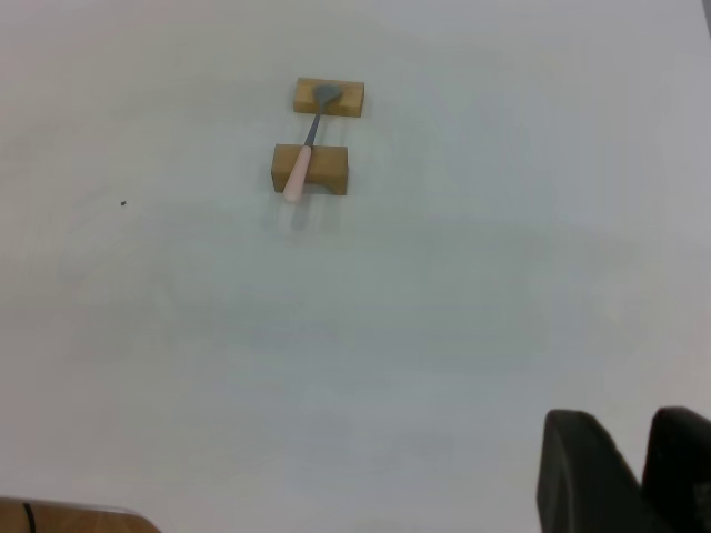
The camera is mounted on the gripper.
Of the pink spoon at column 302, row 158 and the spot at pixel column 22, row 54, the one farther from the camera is the spot at pixel column 22, row 54.
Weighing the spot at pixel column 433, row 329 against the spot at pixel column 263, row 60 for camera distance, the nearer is the spot at pixel column 433, row 329.
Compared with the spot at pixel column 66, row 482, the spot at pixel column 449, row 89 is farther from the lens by 0.16 m.
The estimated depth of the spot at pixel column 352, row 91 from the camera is 0.59 m.
